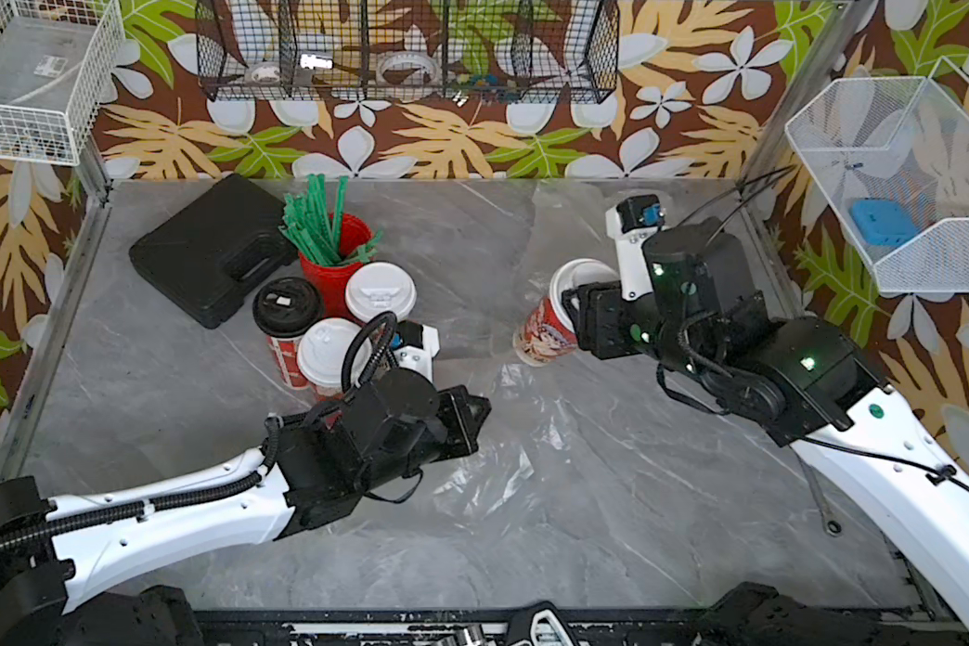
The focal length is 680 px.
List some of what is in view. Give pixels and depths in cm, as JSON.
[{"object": "red straw holder cup", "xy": [326, 284], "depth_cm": 87.8}, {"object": "black lid red cup", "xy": [285, 305], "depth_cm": 84.9}, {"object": "blue object in basket", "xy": [881, 218], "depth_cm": 82.2}, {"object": "black wire basket", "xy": [318, 25], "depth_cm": 101.1}, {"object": "green wrapped straws bundle", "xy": [314, 217], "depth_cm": 96.2}, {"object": "black plastic case", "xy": [215, 248], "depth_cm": 107.3}]
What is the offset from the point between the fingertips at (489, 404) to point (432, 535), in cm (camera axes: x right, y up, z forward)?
-6.5, -14.2, -1.3
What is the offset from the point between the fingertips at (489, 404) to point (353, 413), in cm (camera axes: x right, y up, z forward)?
-14.4, 3.2, -18.0
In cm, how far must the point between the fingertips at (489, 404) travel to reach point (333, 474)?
23.9
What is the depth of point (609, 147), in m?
1.213
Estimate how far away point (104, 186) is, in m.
1.244
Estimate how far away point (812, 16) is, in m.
1.010
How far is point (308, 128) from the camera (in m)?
1.188
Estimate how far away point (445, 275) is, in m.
1.118
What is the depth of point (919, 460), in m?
0.431
